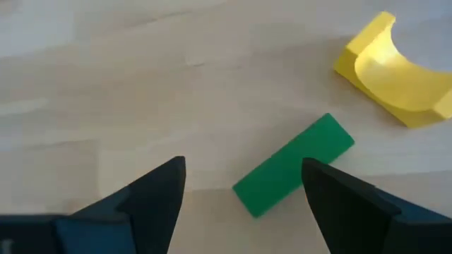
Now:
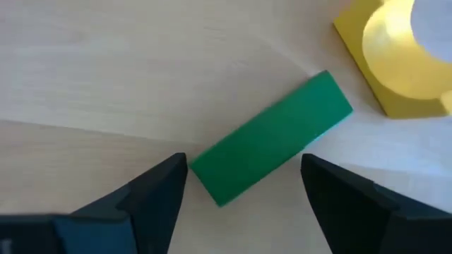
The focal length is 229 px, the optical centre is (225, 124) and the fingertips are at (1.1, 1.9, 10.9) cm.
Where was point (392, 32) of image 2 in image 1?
[383, 61]
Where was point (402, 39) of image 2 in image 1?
[393, 63]
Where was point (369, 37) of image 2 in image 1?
[363, 71]
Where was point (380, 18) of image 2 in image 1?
[366, 56]
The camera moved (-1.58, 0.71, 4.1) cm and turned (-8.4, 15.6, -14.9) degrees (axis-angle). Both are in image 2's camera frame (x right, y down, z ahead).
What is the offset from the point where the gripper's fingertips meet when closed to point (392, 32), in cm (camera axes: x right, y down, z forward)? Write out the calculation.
Same point in image 1: (383, 61)
Lens distortion: small
With the camera's turn undone = (383, 61) rotated by (8.4, -15.6, 14.9) degrees = (321, 67)
Shift in x = 321 - 392 = -71 px
Pixels from centre = 321 - 225 = 96 px
Depth = (focal length * move right - pixels from centre * move ahead) / shift = (229 * (-1.58) - 96 * 4.1) / (-71) = (-361.82 - 393.6) / (-71) = -755.42 / (-71) = 10.6 cm
Right of the camera ≈ 7.9 cm
Down from the camera ≈ -4.3 cm
Offset = (right, down, depth) - fingertips = (7.9, -4.3, 10.6) - (1.1, 1.9, 10.9) = (6.8, -6.2, -0.3) cm
Between the fingers? no
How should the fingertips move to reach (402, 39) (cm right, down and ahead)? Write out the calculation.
Same point in image 1: (393, 63)
Lens distortion: small
With the camera's turn undone = (393, 63) rotated by (8.4, -15.6, 14.9) degrees = (328, 71)
Shift in x = 328 - 402 = -74 px
Pixels from centre = 328 - 225 = 103 px
Depth = (focal length * move right - pixels from centre * move ahead) / shift = (229 * (-1.58) - 103 * 4.1) / (-74) = (-361.82 - 422.3) / (-74) = -784.12 / (-74) = 10.6 cm
Right of the camera ≈ 8.4 cm
Down from the camera ≈ -4.0 cm
Offset = (right, down, depth) - fingertips = (8.4, -4.0, 10.6) - (1.1, 1.9, 10.9) = (7.3, -5.9, -0.3) cm
Between the fingers? no
